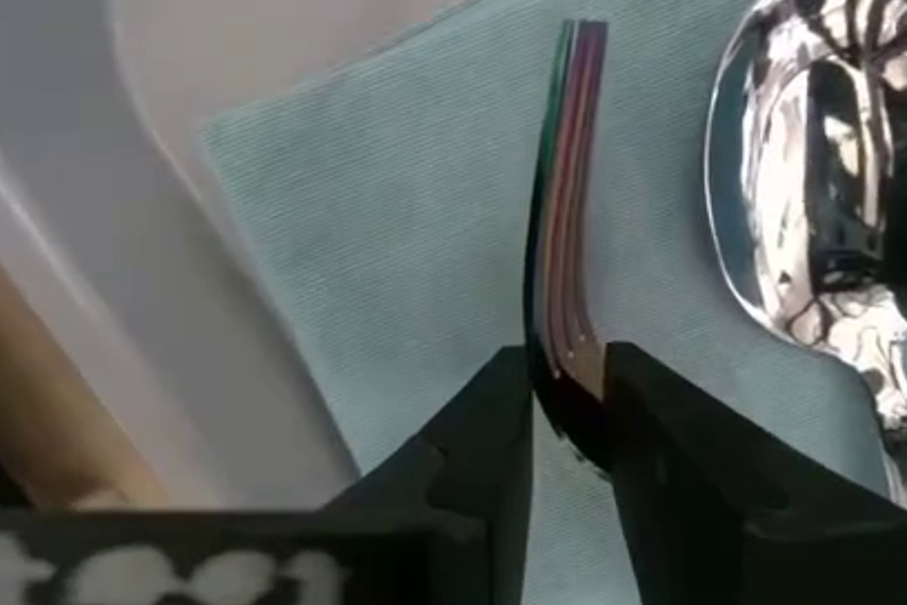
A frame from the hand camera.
Operator: A scanner reads this picture one horizontal line at a time, beginning with the bottom line. Which of the fork at (565, 354) or the spoon at (843, 159) does it reach first?
Robot: The fork
Operator: A person facing toward the camera: which side of the spoon at (843, 159) is the fork at (565, 354) on for them, left or right?
Robot: Right
Operator: After a 180-degree roll of the camera about its lens axis, is the spoon at (843, 159) pictured to the left or right of the fork at (565, 354)?
Robot: Left
